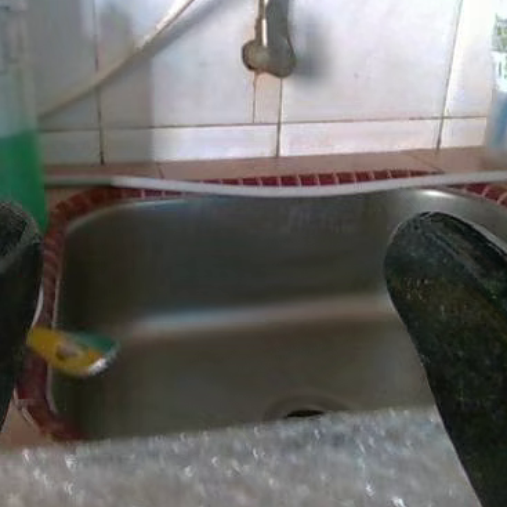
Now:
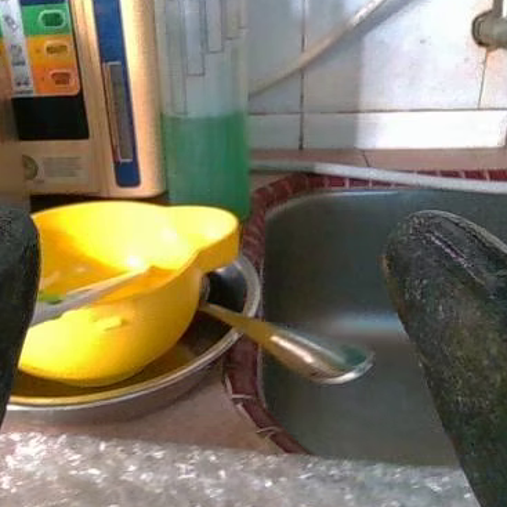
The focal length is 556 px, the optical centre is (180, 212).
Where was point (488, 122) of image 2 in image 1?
[261, 135]
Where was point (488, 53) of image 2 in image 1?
[256, 76]
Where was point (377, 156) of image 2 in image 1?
[170, 168]
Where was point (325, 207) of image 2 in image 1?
[125, 217]
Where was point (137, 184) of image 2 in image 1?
out of view
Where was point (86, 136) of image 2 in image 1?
out of view
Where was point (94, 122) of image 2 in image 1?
out of view
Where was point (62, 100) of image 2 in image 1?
out of view
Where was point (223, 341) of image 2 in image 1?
hidden
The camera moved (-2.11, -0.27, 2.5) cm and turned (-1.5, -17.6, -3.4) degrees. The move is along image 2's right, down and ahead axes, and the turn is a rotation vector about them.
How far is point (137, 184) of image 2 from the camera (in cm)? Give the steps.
In image 1: out of view, so can't triangulate
Depth ≈ 40.6 cm
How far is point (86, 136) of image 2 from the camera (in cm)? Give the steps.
In image 1: out of view, so can't triangulate
Depth ≈ 39.6 cm
